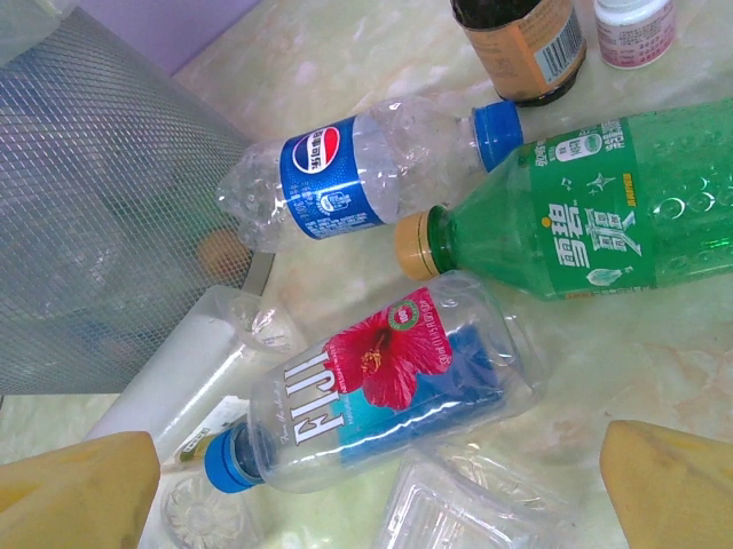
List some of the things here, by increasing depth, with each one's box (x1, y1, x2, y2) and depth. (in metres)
green plastic bottle: [395, 100, 733, 300]; 0.131 m
clear plastic container: [372, 444, 574, 549]; 0.143 m
clear Fiji water bottle: [204, 272, 545, 493]; 0.162 m
white pill bottle: [594, 0, 677, 70]; 0.182 m
brown bottle: [451, 0, 586, 106]; 0.185 m
clear plastic container: [0, 189, 128, 321]; 0.191 m
clear Fiji water bottle: [218, 96, 523, 253]; 0.200 m
gray mesh basket: [0, 9, 251, 395]; 0.204 m
clear plastic container: [86, 286, 305, 549]; 0.220 m

